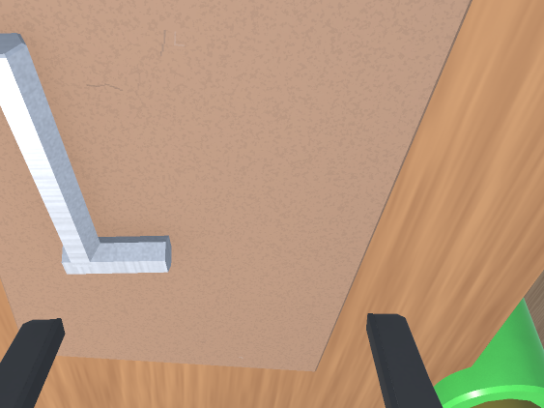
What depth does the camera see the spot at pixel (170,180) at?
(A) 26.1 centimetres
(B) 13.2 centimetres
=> (B) 13.2 centimetres
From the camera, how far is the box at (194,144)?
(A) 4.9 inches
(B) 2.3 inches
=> (A) 4.9 inches
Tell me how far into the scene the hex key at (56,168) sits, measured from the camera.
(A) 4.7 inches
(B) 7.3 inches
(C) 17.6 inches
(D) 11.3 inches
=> (A) 4.7 inches
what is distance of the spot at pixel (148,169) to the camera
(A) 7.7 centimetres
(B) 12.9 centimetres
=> (B) 12.9 centimetres
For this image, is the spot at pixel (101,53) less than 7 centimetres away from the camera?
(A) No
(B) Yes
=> (A) No
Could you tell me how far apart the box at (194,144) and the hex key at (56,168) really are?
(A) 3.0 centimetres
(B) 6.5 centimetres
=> (A) 3.0 centimetres
